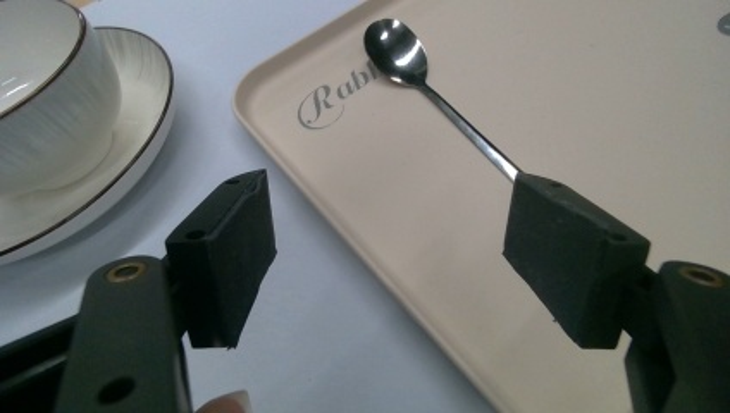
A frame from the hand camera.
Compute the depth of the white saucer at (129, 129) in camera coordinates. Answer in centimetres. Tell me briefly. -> The estimated depth of the white saucer at (129, 129) from the camera is 23.5 centimetres.
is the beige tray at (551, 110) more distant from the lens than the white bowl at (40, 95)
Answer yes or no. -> yes
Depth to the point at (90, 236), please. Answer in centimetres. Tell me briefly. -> The point at (90, 236) lies at roughly 20.5 centimetres from the camera.
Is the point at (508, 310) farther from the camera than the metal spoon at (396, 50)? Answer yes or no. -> no
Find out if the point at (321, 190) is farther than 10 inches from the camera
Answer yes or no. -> no
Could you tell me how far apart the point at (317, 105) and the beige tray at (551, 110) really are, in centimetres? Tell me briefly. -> Going straight from the point at (317, 105) to the beige tray at (551, 110) covers 13.5 centimetres.
